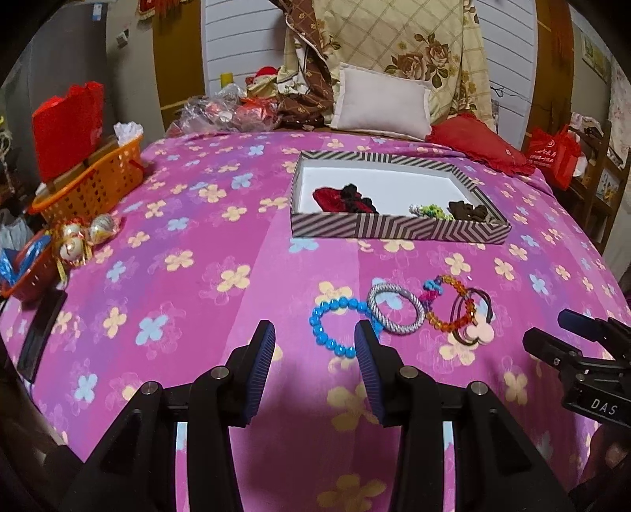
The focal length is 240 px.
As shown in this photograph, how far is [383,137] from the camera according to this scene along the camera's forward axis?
2.641ft

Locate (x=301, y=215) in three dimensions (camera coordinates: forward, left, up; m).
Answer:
(0.273, 0.016, 0.056)

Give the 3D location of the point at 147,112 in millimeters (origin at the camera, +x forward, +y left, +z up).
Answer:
(1012, 1050, 954)

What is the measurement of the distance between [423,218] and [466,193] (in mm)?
216

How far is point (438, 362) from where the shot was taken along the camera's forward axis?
0.182 meters

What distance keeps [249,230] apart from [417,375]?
0.280 m

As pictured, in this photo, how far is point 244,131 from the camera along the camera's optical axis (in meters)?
0.782

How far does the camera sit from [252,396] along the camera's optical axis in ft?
0.248

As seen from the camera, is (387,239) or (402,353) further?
(387,239)

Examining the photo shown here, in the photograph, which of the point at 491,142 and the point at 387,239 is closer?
the point at 387,239

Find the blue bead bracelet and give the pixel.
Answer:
(342, 325)

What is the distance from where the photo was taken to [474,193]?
1.200 feet

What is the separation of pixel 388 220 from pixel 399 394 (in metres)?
0.233

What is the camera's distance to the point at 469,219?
294 mm

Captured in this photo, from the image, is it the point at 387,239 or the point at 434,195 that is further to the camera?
the point at 434,195

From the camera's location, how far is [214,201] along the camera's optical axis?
36.7cm

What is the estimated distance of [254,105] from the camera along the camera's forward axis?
79.3 centimetres

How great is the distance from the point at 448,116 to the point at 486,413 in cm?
117.6
